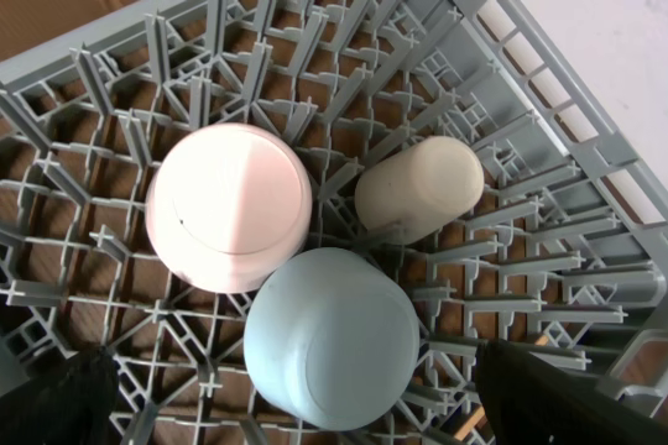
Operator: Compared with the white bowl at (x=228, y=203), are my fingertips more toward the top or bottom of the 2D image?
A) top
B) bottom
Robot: B)
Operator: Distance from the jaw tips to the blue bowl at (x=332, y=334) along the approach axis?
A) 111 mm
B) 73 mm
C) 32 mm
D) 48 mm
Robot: A)
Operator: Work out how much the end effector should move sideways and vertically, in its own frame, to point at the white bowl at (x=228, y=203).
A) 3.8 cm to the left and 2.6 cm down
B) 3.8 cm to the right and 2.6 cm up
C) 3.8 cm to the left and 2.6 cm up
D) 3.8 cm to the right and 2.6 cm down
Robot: A)
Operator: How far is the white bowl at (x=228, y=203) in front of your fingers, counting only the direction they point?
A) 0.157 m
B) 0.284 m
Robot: A)
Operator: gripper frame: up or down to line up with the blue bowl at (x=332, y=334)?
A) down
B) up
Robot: A)
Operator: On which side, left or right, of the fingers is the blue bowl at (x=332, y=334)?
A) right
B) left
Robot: A)
